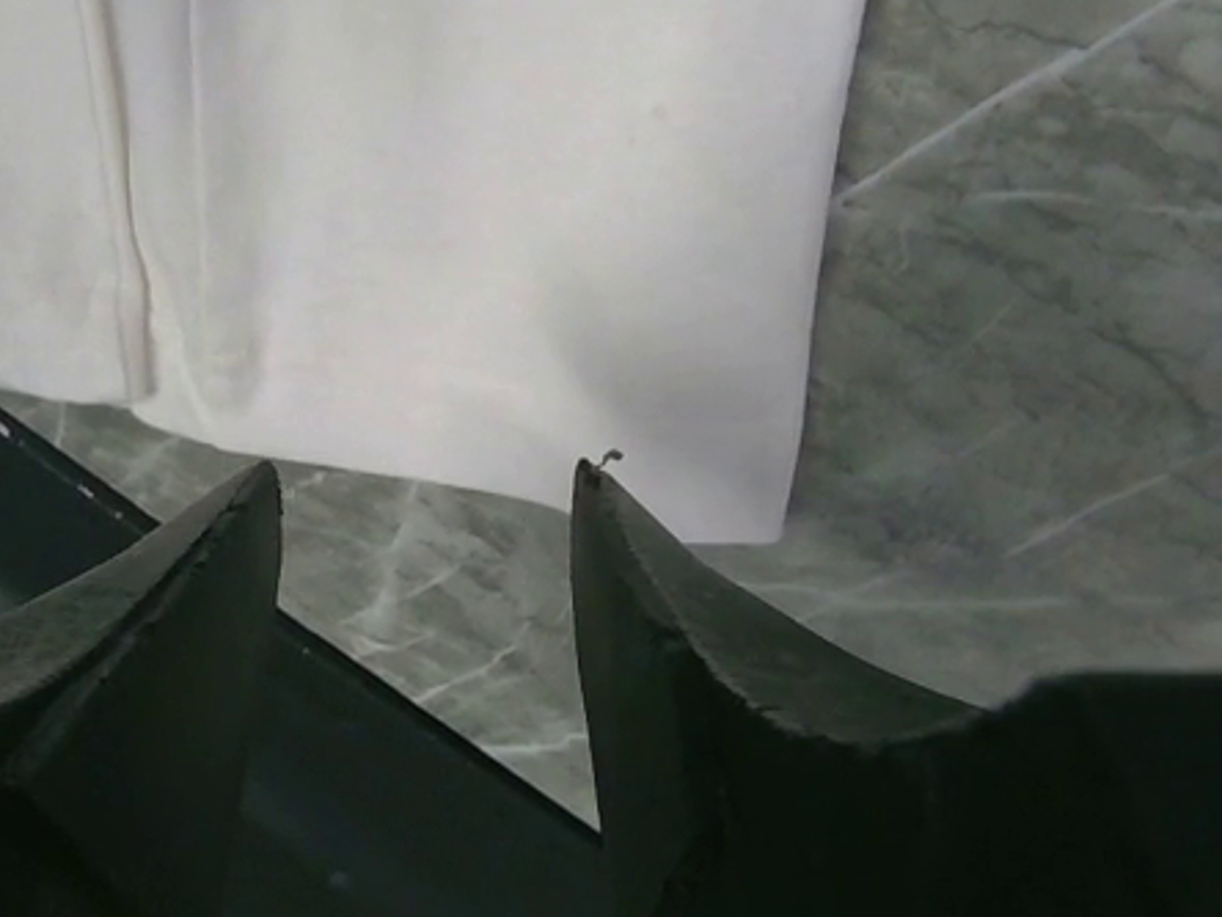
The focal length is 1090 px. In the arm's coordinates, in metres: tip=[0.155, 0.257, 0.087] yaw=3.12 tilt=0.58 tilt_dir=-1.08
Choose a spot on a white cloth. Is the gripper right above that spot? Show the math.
White cloth: pixel (317, 83)
Going straight down, the gripper lands at: (554, 316)
Offset right in the picture ≈ -0.048 m
Offset up in the picture ≈ 0.044 m
Picture right, in the arm's axes = (cos(yaw), sin(yaw)) = (cos(3.12), sin(3.12)) = (-1.000, 0.022)
Picture up, in the arm's axes = (-sin(yaw), cos(yaw)) = (-0.022, -1.000)
Move = offset right × picture right + offset up × picture up = -0.048 × (-1.000, 0.022) + 0.044 × (-0.022, -1.000) = (0.047, -0.045) m
Target = tip + move = (0.155, 0.257) + (0.047, -0.045) = (0.202, 0.212) m
Length of the move = √(0.047² + (-0.045)²) = 0.065 m
Lined up (within 0.02 m)? 0.065 ≥ 0.02, so no
